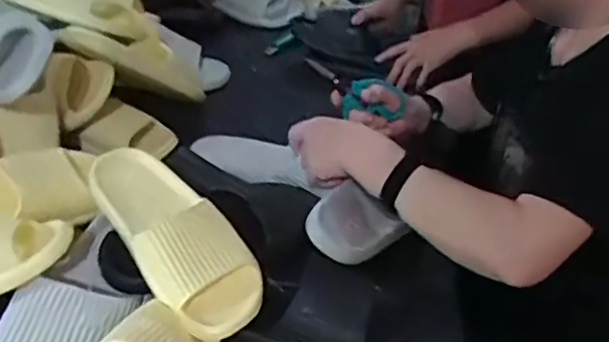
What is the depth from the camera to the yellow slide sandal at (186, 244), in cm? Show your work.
Edges: (111, 150), (240, 329)
Actual size across the line of sight ≈ 23.2 cm
Size in pixels = √((240 − 111)² + (329 − 150)²) = 221 px
Focal length ≈ 620 px
Depth = focal length × actual size / size in pixels = 620 × 23.2 / 221 = 65.1 cm
